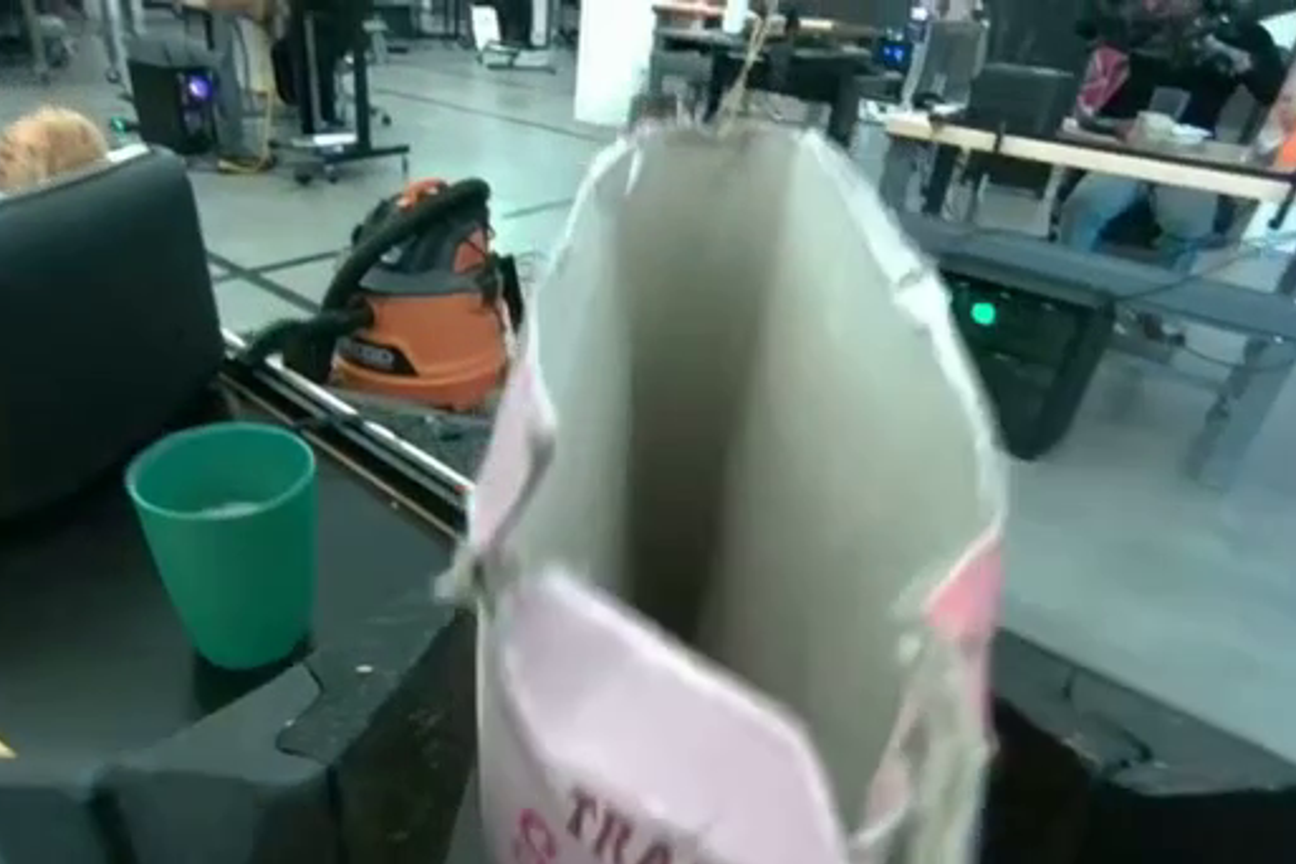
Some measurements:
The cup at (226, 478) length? roughly 4.6 inches
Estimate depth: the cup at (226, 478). roughly 15.8 inches
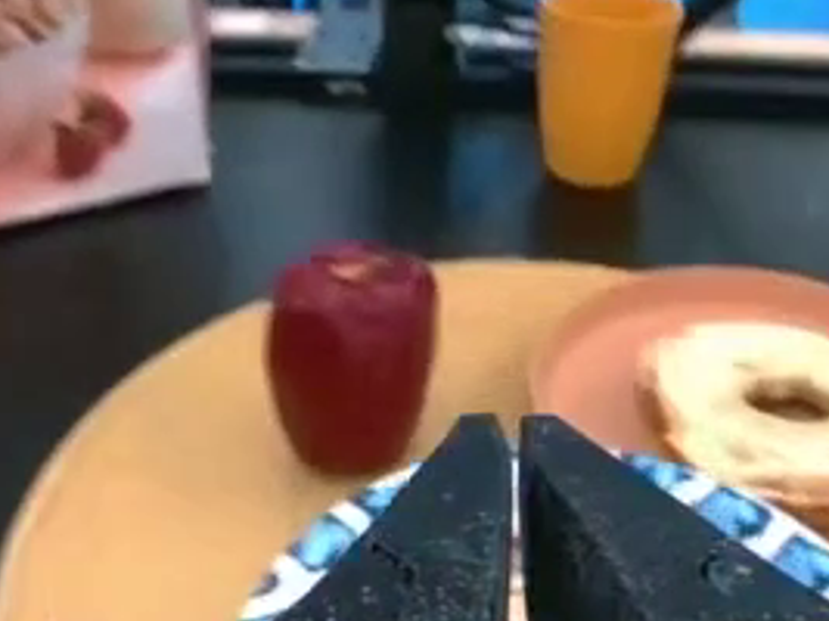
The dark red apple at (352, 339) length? roughly 3.3 inches
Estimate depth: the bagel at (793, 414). roughly 15.8 inches
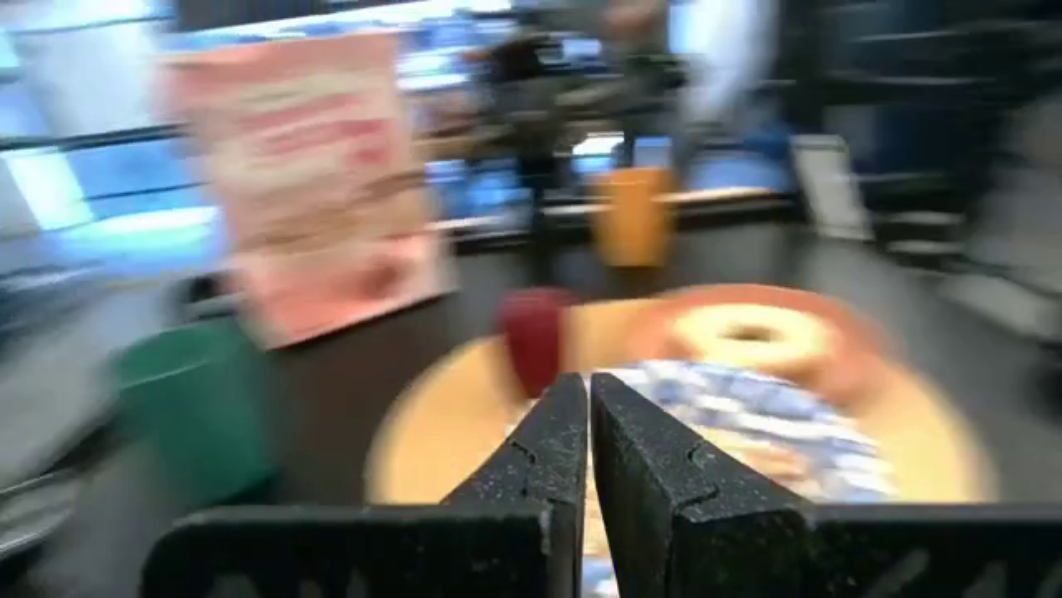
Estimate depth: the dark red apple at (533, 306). roughly 15.0 inches
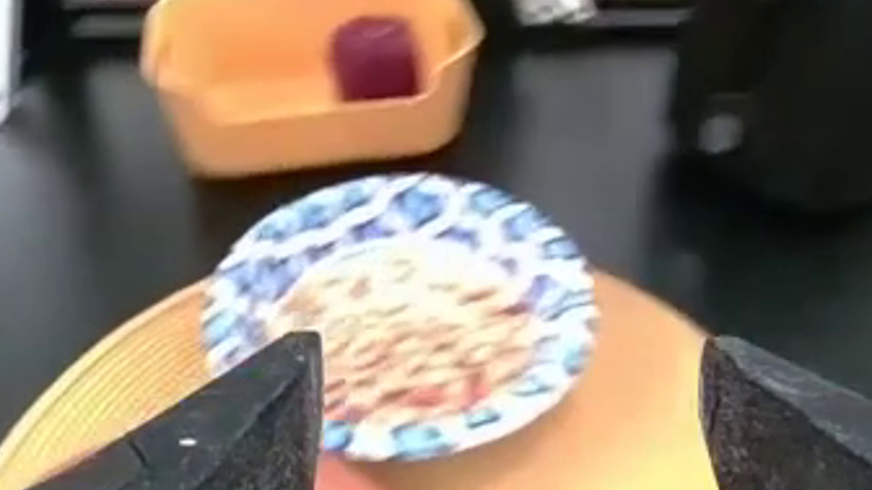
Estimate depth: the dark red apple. roughly 21.1 inches
